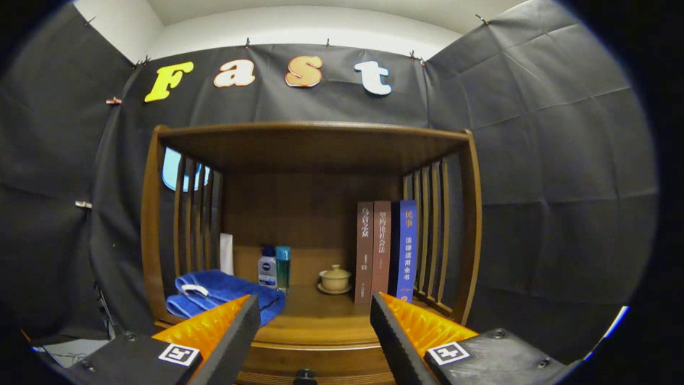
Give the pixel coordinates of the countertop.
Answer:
[312, 328]

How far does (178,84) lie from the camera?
1039 millimetres

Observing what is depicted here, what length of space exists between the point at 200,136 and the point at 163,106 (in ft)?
3.63

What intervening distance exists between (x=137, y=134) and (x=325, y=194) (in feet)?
3.88

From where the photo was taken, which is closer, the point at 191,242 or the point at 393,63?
the point at 191,242

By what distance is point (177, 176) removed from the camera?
0.41 m

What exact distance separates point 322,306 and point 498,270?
74.1cm

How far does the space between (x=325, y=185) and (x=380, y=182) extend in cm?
16.4

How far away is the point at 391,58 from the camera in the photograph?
1365 mm

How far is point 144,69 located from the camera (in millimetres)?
996

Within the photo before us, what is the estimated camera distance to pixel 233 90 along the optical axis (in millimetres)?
1101

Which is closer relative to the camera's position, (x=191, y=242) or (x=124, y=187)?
(x=191, y=242)

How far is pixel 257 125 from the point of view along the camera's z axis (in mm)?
338

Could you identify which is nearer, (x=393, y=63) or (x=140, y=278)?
(x=140, y=278)

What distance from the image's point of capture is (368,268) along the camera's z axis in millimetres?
502

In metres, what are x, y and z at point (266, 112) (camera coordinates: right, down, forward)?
(-0.378, -0.474, 1.110)

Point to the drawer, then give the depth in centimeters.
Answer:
(312, 359), 27.3 centimeters

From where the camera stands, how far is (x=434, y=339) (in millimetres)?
78

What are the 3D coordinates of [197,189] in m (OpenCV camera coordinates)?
(-0.352, -0.011, 0.505)
